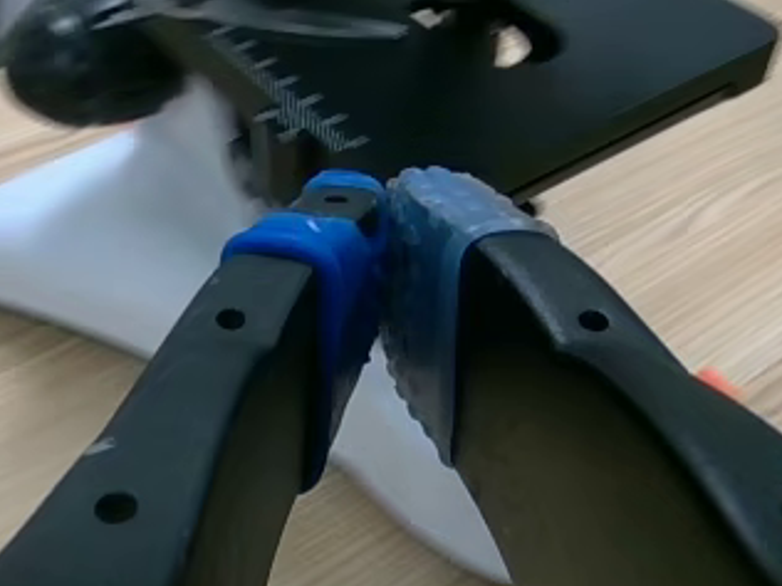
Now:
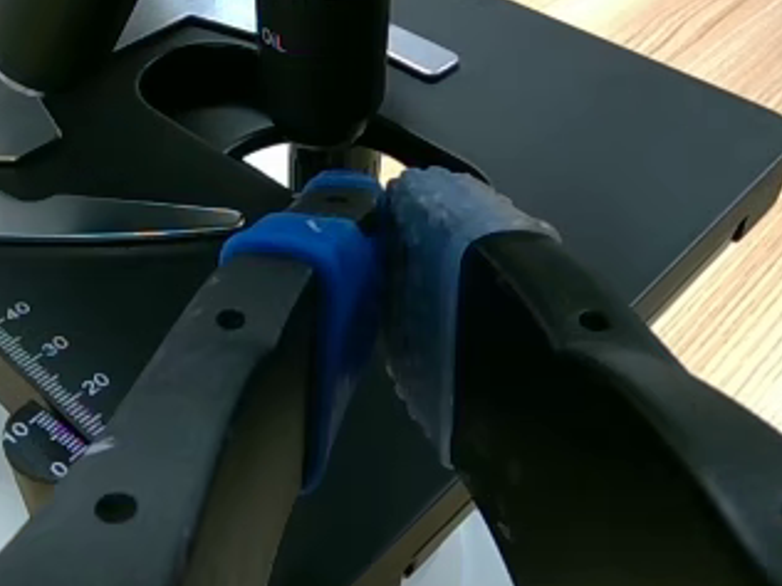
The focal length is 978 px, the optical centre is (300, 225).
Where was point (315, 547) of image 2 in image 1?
hidden
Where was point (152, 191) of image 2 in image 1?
[350, 12]
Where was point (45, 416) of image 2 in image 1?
[282, 110]
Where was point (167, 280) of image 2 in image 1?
[356, 57]
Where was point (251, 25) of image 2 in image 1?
out of view
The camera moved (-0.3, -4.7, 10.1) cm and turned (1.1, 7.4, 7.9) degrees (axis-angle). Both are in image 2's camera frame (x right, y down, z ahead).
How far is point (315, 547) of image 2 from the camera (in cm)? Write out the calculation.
Same point in image 1: hidden, so can't triangulate
Estimated depth ≈ 11.9 cm
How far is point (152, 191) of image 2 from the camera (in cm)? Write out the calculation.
Same point in image 1: (350, 12)
Lens distortion: small
With the camera's turn undone = (350, 12) rotated by (-1.1, -7.4, -7.9) degrees = (195, 35)
Parallax in y = 35 − 191 = -156 px
Pixels from centre = 35 − 225 = -190 px
Depth = (focal length × move down − pixels from centre × move ahead) ÷ parallax = (978 × (-4.7) − (-190) × 10.1) ÷ (-156) = (-4596.6 − (-1919)) ÷ (-156) = -2677.6 ÷ (-156) = 17.2 cm
